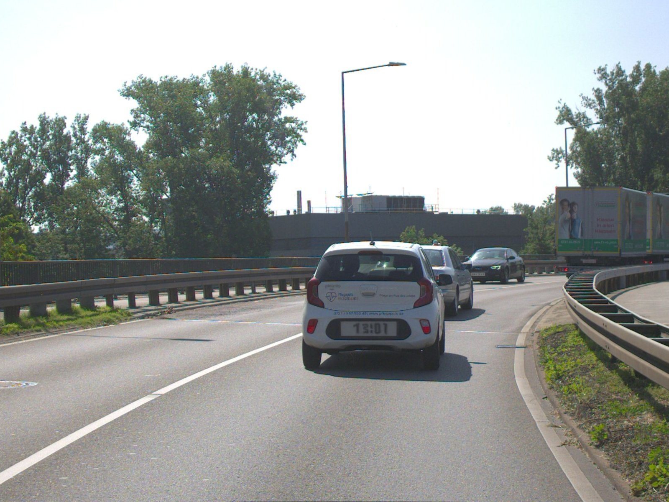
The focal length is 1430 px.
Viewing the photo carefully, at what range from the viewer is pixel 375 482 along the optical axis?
28.6 ft

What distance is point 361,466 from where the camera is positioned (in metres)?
9.28

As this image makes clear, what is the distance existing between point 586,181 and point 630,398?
142ft

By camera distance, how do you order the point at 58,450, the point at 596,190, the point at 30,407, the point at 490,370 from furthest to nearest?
the point at 596,190
the point at 490,370
the point at 30,407
the point at 58,450

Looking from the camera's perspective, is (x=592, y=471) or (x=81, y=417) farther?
(x=81, y=417)

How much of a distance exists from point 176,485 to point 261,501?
2.44ft

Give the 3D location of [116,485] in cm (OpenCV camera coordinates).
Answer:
(-131, 140, 861)

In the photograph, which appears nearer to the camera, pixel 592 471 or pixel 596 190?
pixel 592 471

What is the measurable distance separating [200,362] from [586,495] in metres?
9.12

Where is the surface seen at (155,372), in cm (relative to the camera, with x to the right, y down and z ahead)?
(-195, 132, 1565)

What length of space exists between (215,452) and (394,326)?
6.07m

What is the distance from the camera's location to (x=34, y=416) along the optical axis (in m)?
11.8

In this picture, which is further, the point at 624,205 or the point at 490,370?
the point at 624,205

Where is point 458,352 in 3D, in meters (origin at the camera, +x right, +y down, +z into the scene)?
(1.63, 1.33, 18.89)

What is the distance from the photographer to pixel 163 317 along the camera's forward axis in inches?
1047

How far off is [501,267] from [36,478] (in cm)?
4683

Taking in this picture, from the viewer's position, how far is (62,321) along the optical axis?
75.5 ft

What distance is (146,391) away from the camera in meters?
13.6

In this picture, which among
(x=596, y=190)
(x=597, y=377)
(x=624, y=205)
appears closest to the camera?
(x=597, y=377)

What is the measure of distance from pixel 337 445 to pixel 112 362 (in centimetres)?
689

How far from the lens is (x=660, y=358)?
10691 mm

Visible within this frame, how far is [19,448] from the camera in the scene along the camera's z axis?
33.2 ft

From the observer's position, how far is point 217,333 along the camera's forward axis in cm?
2191
